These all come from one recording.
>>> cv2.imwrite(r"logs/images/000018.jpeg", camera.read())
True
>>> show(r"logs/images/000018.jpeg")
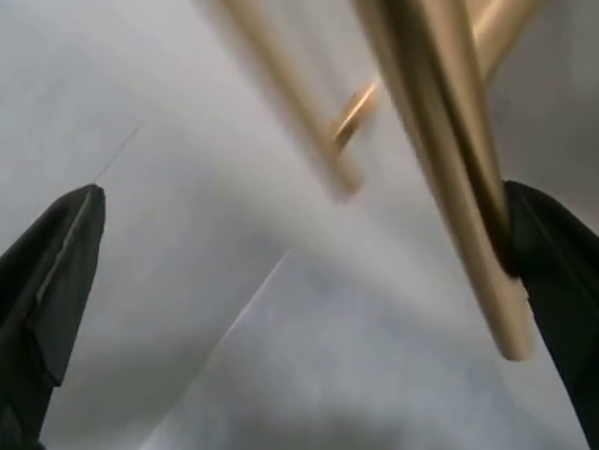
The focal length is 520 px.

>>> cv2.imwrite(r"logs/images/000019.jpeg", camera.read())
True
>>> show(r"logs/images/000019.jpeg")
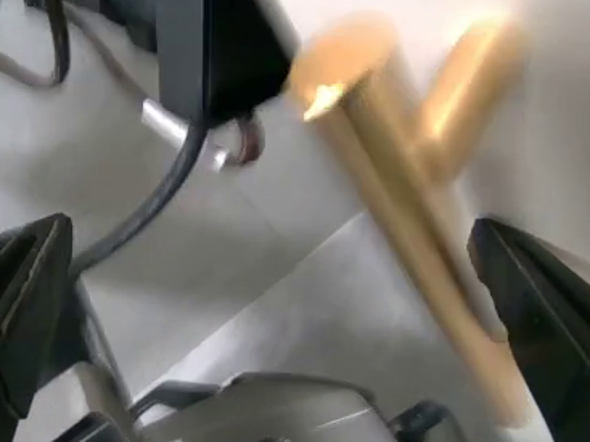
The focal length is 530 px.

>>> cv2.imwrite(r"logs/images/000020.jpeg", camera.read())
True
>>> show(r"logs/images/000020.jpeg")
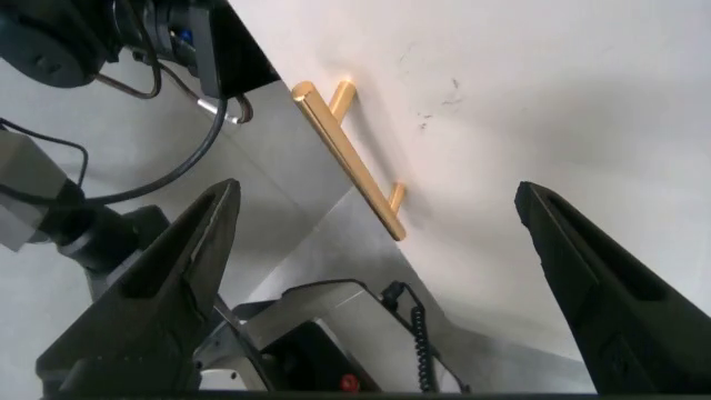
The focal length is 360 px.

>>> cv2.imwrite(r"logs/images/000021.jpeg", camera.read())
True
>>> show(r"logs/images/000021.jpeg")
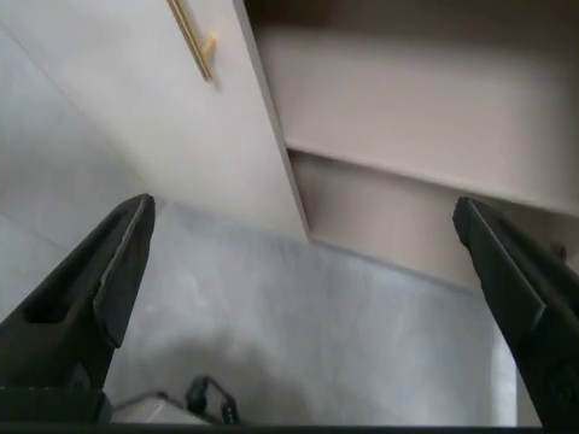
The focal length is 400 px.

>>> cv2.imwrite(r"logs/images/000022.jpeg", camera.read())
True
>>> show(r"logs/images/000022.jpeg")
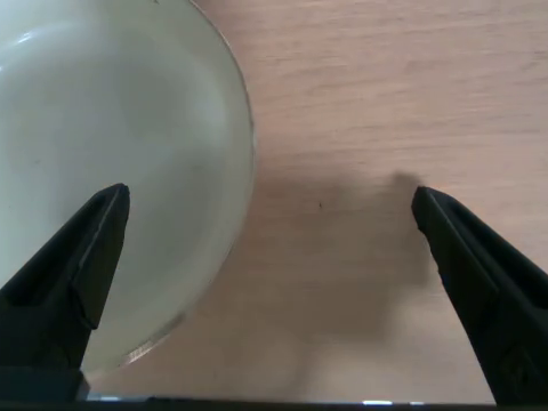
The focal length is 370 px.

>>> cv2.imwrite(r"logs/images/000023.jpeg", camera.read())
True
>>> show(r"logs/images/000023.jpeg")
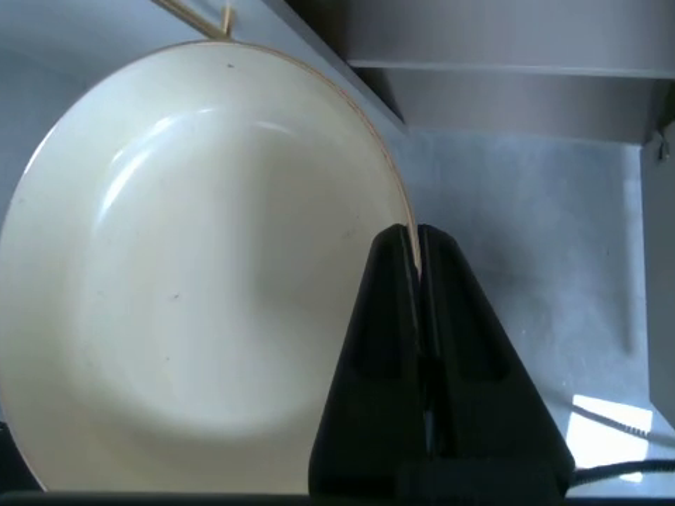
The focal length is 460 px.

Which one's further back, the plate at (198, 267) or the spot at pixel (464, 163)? The spot at pixel (464, 163).
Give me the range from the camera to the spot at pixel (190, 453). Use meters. 0.158 m.
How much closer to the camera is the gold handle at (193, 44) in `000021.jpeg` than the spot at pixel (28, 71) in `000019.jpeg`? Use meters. 0.159 m.
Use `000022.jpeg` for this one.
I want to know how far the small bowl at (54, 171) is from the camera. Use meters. 0.160 m.
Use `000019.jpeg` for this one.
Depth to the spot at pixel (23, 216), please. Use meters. 0.648 m.
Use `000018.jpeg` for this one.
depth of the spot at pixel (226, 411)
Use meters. 0.828 m.
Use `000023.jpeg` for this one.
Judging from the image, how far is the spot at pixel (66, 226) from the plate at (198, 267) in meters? 0.047 m.
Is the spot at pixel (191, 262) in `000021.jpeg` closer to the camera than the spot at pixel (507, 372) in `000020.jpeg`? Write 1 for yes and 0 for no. 0
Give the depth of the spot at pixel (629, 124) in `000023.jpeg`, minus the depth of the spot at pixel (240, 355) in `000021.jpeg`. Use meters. -0.169 m.
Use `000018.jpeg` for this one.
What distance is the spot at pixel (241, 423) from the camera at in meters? 0.808 m.
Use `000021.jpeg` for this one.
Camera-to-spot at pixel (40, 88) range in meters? 0.624 m.
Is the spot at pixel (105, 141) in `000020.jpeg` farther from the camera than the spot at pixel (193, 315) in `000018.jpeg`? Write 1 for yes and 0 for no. 0
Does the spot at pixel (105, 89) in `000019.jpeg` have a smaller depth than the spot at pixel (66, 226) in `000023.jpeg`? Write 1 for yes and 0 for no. 0
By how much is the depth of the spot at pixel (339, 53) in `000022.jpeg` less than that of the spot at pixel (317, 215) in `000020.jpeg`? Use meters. 0.869 m.
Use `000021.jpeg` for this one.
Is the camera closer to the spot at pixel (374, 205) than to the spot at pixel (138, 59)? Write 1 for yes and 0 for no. 0
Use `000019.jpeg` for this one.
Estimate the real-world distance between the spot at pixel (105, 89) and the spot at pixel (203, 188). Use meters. 0.208 m.
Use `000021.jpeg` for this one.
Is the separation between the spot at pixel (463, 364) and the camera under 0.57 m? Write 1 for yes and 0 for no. 0
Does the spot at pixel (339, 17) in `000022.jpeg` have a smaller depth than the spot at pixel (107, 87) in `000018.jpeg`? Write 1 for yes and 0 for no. 1
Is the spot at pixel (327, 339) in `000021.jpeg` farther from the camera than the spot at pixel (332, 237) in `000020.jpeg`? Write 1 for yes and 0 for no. 0
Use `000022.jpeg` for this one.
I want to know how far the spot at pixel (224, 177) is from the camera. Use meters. 0.154 m.
